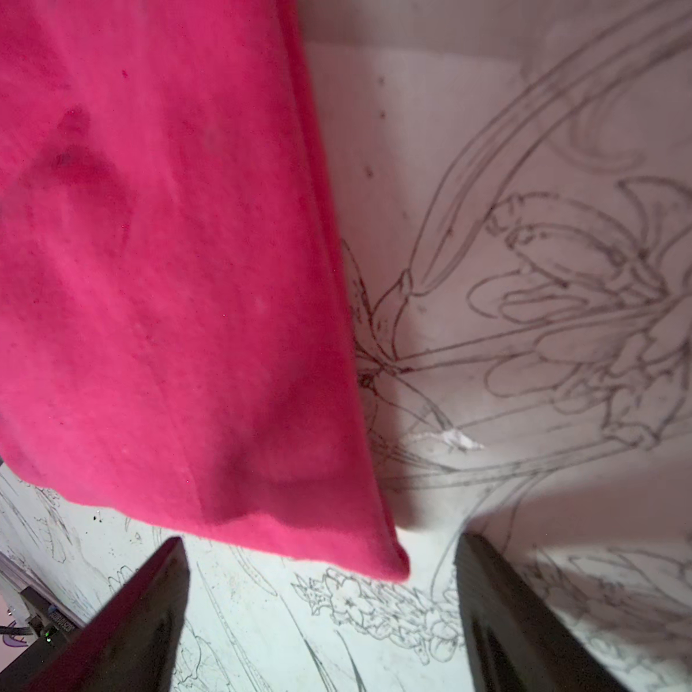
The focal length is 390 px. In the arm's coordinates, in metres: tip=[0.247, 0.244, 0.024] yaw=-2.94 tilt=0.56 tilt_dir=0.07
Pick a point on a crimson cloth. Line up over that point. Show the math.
Crimson cloth: at (82, 150)
Going straight down, the gripper lands at: (346, 534)
Gap right in the image ≈ -0.065 m
Gap up in the image ≈ 0.087 m
Image right, in the arm's axes = (cos(yaw), sin(yaw)) = (cos(-2.94), sin(-2.94)) = (-0.980, -0.200)
Image up, in the arm's axes = (-sin(yaw), cos(yaw)) = (0.200, -0.980)
Move = gap right × image right + gap up × image up = -0.065 × (-0.980, -0.200) + 0.087 × (0.200, -0.980) = (0.081, -0.072) m
New position = tip + move = (0.247, 0.244) + (0.081, -0.072) = (0.328, 0.172) m
Length of the move = √(0.081² + (-0.072)²) = 0.108 m
Lined up to begin with (within 0.02 m)? 0.108 ≥ 0.02, so no
